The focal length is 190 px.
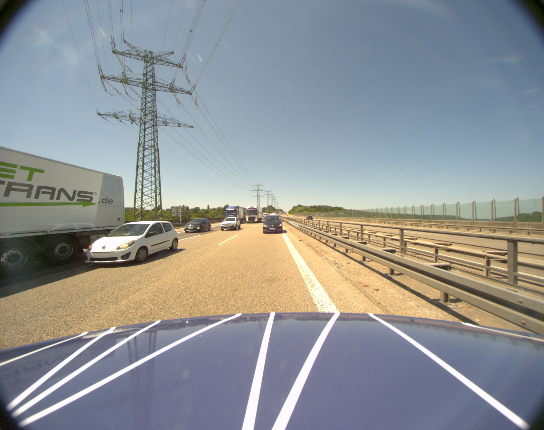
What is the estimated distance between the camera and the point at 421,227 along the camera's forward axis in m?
28.9

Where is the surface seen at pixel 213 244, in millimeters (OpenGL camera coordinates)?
(-3680, -1691, -11862)

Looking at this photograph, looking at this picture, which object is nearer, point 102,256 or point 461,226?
point 102,256

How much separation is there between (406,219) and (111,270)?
41207 mm

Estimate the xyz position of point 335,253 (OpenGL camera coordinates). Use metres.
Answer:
(2.44, -1.45, -7.53)

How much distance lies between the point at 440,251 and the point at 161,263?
9109 millimetres

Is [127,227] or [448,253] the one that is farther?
[127,227]

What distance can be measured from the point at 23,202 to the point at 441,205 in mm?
38215

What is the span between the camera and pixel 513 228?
18279 millimetres

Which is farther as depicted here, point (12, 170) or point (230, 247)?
point (230, 247)

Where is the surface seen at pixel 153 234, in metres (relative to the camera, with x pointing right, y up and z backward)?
(-5.12, -0.72, -8.17)

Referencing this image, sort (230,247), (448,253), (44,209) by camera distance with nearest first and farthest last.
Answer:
(448,253) < (44,209) < (230,247)

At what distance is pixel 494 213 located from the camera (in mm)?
21210

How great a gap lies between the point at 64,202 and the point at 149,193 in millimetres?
62530

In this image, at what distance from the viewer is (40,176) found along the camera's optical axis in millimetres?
6095

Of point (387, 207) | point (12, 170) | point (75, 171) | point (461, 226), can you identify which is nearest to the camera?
point (12, 170)

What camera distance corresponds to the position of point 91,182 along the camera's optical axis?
25.6 feet

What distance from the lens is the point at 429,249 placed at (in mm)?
5768

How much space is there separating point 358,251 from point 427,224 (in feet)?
104

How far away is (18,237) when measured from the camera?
5.48 m

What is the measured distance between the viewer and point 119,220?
8930mm

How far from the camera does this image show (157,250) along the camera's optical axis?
7.79 metres

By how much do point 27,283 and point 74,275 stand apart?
3.01ft
